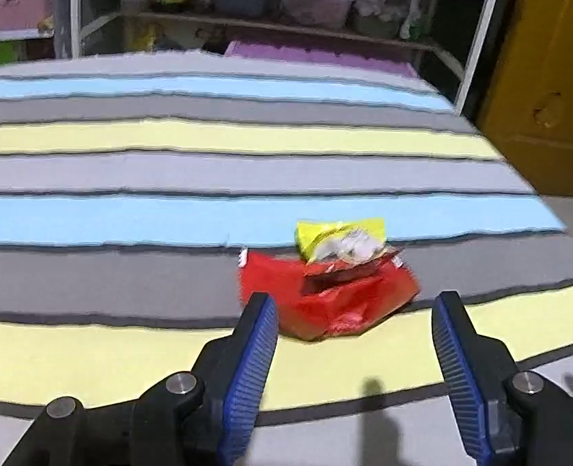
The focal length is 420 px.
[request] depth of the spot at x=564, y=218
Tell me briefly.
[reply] Roughly 119.9 centimeters.
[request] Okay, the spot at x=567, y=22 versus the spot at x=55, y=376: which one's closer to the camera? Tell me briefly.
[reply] I'd say the spot at x=55, y=376.
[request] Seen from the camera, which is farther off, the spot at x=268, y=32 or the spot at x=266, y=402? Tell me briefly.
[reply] Farther: the spot at x=268, y=32
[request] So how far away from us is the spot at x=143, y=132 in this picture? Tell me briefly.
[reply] Estimated at 32.5 centimeters.
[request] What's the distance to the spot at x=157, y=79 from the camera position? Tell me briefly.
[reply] The spot at x=157, y=79 sits about 40.4 centimeters away.
